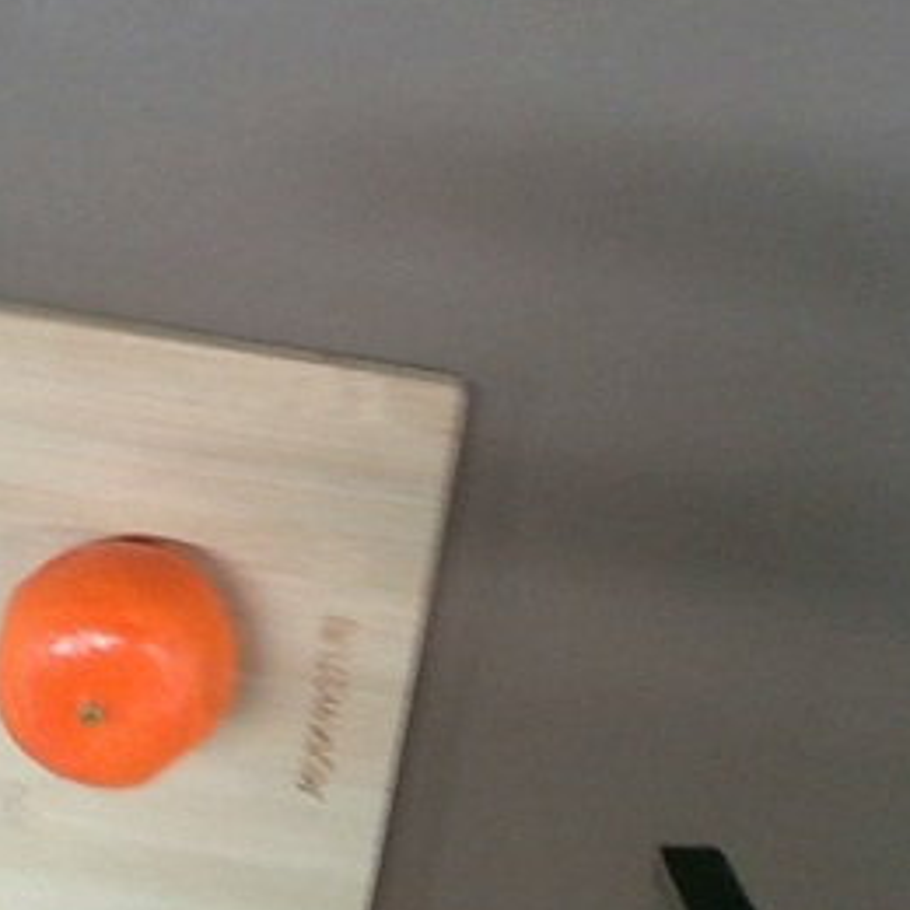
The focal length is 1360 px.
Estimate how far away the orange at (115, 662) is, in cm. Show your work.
Real size ≈ 7.4 cm
Endpoints: (115, 540), (115, 785)
Apparent size = 785 - 540 = 245 px
Depth = focal length * real size / apparent size = 1360 * 7.4 / 245 = 41.1 cm
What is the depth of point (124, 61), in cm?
41.6
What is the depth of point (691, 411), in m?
0.441
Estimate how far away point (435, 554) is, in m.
0.444
